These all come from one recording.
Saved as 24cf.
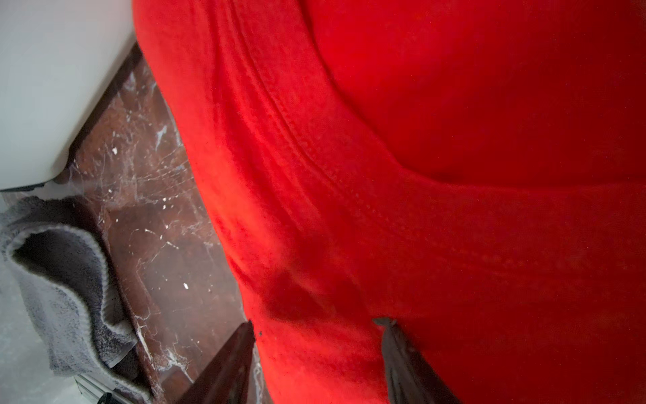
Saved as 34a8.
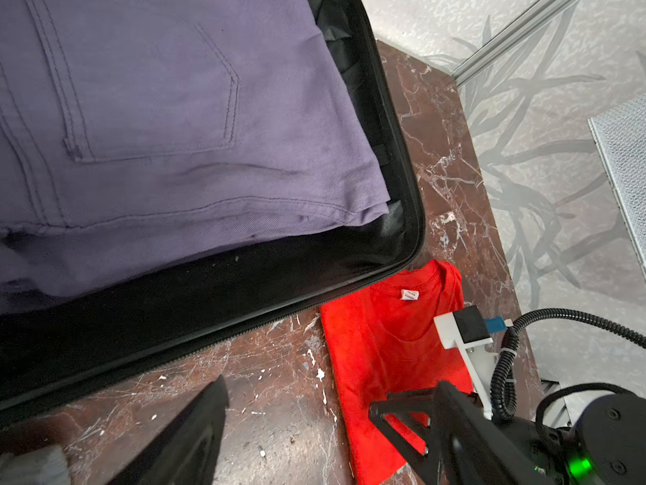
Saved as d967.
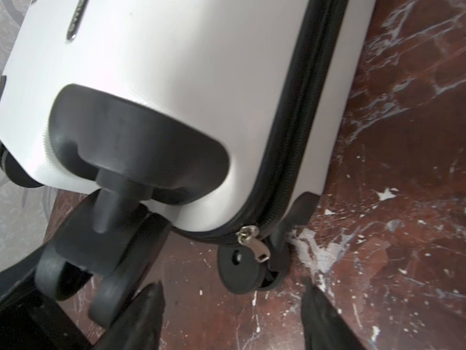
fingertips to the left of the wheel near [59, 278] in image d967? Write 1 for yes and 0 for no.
0
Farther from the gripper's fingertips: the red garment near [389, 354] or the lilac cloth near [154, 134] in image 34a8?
the red garment
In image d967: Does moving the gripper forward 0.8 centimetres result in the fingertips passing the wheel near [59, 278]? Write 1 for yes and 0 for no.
0
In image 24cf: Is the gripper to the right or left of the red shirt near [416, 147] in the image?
left
